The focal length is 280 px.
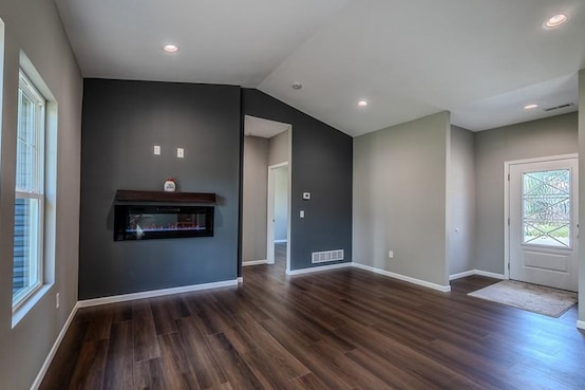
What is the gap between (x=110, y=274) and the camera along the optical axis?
347 centimetres

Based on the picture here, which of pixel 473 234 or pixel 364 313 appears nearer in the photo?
pixel 364 313

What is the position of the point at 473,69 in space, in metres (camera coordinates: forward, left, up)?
(3.36, -2.07, 1.44)

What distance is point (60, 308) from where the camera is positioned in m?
2.50

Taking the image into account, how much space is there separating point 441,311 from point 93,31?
4.89m

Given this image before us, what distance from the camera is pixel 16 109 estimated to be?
1.53m

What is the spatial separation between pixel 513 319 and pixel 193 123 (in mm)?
4761

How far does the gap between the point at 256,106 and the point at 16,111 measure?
3.50m

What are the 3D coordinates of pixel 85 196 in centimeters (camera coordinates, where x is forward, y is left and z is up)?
(339, 262, -2)

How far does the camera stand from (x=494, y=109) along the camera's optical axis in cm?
436

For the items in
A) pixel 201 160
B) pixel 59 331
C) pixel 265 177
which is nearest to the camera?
pixel 59 331

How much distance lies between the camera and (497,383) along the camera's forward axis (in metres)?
2.08

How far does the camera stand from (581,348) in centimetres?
265

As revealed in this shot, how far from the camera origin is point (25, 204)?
2.00 metres

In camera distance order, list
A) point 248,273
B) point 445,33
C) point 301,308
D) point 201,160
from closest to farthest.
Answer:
point 445,33
point 301,308
point 201,160
point 248,273

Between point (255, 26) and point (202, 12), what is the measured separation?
532 mm

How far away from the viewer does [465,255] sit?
5290 mm

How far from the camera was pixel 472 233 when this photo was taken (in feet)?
17.8

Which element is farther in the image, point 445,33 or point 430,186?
point 430,186

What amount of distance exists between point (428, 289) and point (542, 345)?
1.74 meters

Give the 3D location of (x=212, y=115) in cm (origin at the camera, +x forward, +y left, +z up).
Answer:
(421, 122, 119)

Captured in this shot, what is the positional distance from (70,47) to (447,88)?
444 cm
